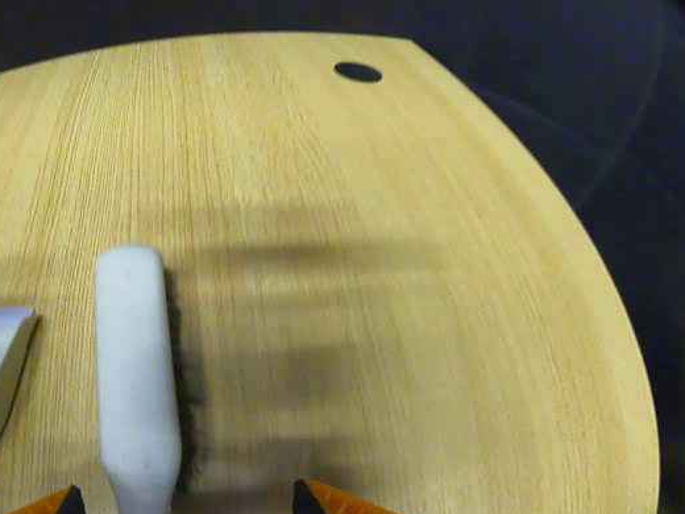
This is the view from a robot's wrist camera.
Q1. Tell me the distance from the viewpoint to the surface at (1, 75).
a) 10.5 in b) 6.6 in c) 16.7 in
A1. c)

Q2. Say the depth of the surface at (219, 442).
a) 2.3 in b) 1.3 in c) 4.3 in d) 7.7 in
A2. d)

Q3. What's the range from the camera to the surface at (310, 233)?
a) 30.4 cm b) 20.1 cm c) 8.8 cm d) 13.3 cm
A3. a)

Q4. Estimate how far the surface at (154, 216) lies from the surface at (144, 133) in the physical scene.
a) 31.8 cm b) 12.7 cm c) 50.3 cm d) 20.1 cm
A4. b)

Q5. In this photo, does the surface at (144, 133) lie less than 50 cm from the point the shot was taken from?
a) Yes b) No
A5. a)

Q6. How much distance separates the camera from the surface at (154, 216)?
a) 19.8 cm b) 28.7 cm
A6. b)

